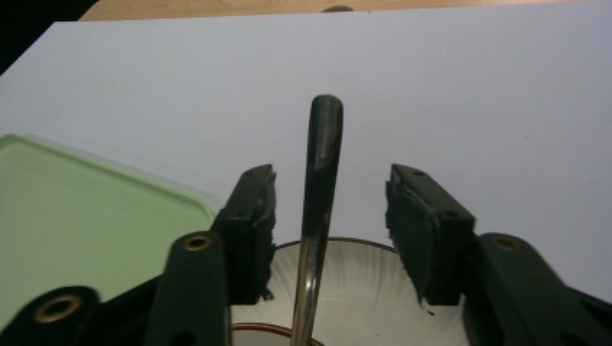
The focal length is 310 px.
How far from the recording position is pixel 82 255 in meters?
0.26

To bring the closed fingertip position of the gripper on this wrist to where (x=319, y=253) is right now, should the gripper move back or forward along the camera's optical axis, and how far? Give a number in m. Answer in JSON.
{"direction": "back", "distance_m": 0.032}

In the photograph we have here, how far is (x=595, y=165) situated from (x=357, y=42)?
196 millimetres

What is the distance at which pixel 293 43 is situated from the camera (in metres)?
0.31

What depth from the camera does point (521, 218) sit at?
174 millimetres

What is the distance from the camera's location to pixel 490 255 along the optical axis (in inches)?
2.52

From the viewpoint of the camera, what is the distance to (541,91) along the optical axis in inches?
8.12

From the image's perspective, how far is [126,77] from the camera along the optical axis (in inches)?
15.17

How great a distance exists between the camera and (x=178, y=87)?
13.35 inches

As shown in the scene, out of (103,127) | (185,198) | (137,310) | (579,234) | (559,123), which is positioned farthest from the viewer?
(103,127)

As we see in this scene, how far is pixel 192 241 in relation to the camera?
0.234 feet

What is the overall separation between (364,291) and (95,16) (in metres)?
0.68

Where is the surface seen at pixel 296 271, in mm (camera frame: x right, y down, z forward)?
(-5, 55, 174)

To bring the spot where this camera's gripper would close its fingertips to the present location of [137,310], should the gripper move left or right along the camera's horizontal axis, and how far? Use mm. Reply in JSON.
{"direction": "left", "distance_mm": 43}

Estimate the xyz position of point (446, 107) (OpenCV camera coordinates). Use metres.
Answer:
(0.101, -0.046, 0.223)

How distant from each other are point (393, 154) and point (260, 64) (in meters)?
0.17

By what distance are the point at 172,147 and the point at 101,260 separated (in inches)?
4.33

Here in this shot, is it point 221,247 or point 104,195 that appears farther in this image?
point 104,195

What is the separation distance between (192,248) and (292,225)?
0.487 feet

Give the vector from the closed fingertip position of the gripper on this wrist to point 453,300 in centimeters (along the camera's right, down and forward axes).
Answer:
(2.7, 2.4, -3.8)

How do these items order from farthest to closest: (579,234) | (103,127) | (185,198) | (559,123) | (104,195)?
(103,127)
(104,195)
(185,198)
(559,123)
(579,234)

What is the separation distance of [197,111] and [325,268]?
0.21 meters

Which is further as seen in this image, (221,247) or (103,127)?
(103,127)

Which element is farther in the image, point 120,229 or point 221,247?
point 120,229

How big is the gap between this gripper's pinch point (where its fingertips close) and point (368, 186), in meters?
0.10

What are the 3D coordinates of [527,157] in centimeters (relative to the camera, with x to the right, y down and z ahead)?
(13.5, -0.9, 18.9)

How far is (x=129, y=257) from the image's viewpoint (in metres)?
0.24
